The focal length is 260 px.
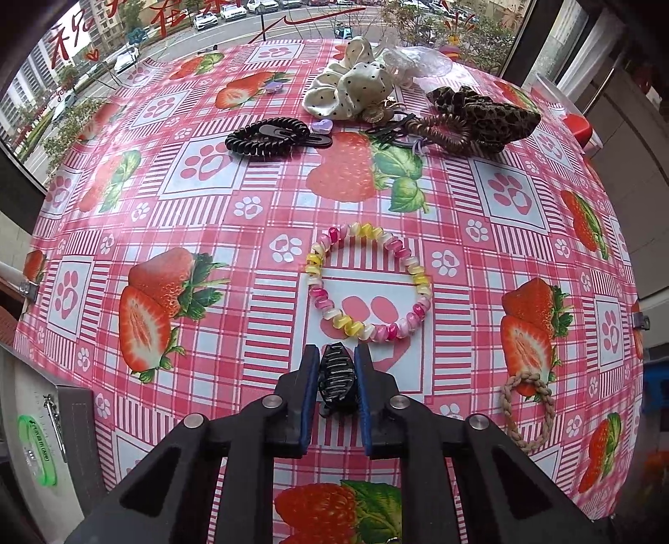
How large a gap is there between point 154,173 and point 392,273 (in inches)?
8.40

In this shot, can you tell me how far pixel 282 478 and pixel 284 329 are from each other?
0.084m

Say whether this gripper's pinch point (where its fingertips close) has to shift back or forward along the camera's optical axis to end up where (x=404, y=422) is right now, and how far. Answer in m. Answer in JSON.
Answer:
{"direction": "back", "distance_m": 0.061}

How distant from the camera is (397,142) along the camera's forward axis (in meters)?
0.181

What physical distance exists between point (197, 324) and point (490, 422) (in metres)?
0.147

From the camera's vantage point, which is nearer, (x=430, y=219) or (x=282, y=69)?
(x=430, y=219)

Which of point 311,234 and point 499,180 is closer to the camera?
point 311,234

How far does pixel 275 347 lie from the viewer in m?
0.131

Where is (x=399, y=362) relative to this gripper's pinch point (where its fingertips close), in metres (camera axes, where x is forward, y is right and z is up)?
(0.001, 0.034, -0.006)

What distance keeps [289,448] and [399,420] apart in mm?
35

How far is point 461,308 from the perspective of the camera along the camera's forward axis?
142 mm

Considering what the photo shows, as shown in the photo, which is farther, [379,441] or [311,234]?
[311,234]

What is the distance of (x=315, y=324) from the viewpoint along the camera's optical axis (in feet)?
0.445

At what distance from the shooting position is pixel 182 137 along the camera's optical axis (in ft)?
0.600

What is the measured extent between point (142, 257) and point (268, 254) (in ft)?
0.319

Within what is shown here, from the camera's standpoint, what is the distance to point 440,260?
0.496ft

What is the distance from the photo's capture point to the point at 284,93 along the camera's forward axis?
0.204m

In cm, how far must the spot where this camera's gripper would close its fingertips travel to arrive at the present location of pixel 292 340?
2.4

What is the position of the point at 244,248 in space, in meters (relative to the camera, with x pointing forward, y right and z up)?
(0.148, -0.056, 0.022)

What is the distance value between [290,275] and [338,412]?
3.11 inches

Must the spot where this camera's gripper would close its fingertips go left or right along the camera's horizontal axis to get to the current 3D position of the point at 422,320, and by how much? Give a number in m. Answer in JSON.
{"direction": "right", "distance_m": 0.047}

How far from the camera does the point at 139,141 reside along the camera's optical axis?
0.186 meters

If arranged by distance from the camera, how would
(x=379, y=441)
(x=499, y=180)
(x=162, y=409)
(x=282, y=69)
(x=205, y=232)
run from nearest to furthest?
1. (x=379, y=441)
2. (x=162, y=409)
3. (x=205, y=232)
4. (x=499, y=180)
5. (x=282, y=69)

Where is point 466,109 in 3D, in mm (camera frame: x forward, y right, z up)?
(146, 100, 137)

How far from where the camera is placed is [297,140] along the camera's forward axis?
169 mm

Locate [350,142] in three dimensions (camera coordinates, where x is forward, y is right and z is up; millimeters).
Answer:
(180, 10, 112)

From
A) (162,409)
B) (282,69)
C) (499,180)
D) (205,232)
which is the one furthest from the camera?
(282,69)
